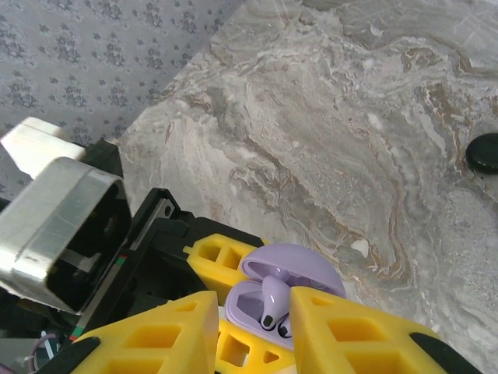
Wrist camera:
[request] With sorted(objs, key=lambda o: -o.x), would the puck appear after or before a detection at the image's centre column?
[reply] before
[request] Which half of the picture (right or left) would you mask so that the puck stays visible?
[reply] left
